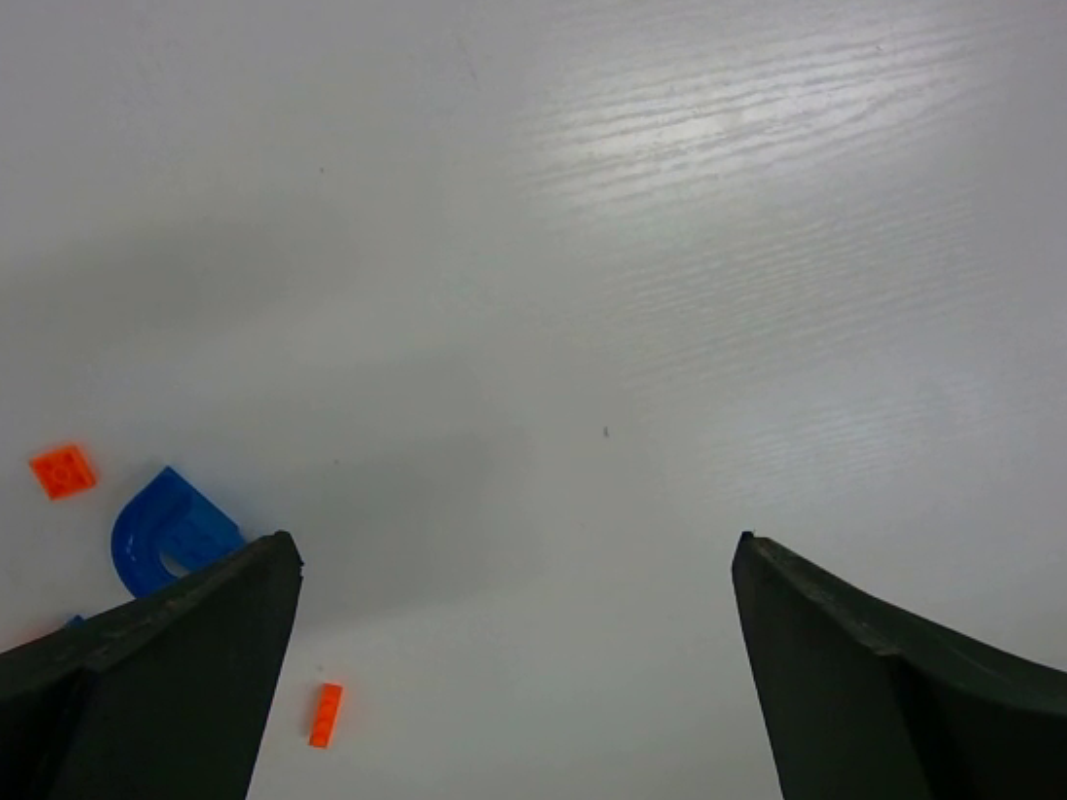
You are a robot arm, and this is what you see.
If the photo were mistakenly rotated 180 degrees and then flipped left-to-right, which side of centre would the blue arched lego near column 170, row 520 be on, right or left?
left

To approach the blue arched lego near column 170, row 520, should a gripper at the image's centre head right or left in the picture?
left

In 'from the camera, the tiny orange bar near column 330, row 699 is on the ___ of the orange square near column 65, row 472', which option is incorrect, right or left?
left

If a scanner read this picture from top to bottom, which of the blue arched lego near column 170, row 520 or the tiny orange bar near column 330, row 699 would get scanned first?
the blue arched lego

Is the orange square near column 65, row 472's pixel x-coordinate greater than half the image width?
no

